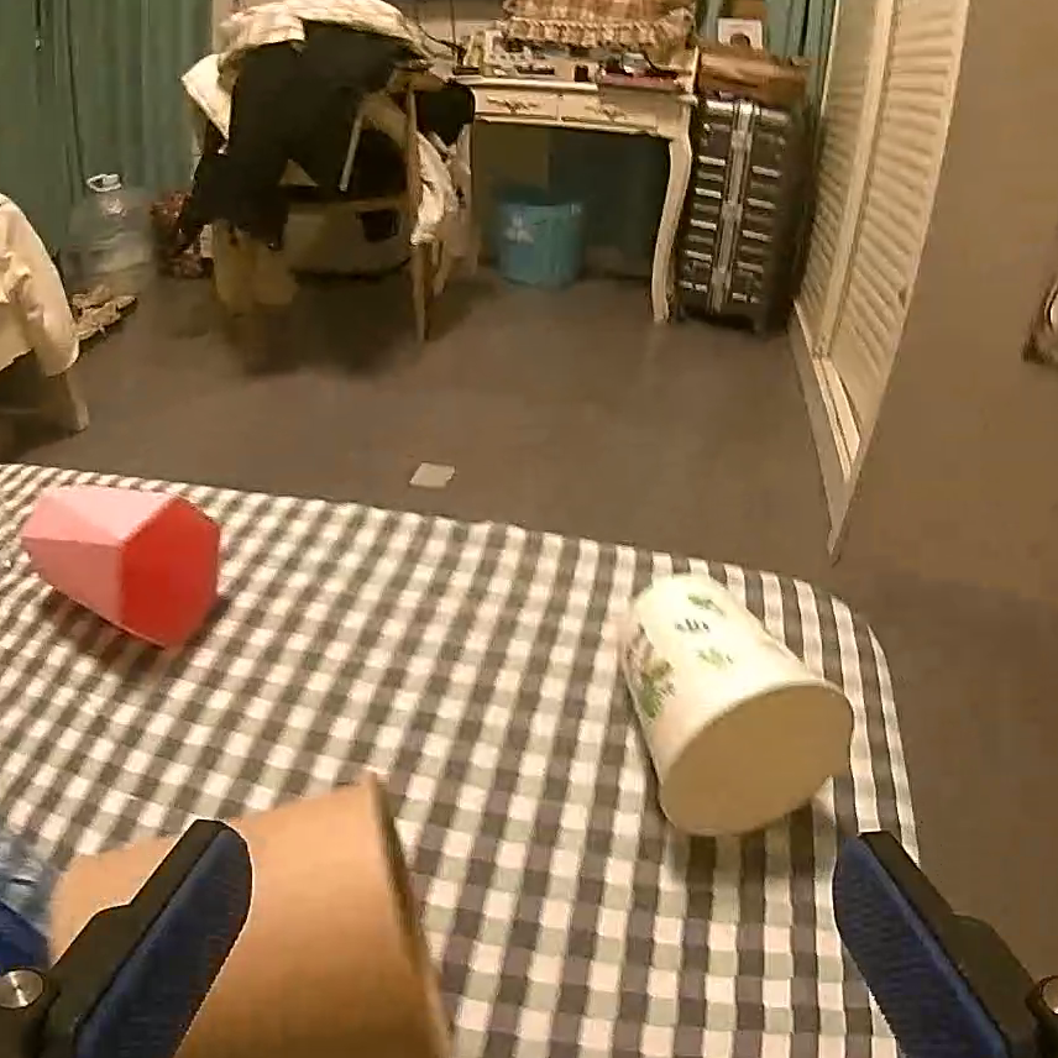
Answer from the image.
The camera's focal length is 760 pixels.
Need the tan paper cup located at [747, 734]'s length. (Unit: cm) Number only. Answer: 9.4
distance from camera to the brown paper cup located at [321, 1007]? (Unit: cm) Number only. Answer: 14.3
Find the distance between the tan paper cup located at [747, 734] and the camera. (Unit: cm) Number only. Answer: 23.5
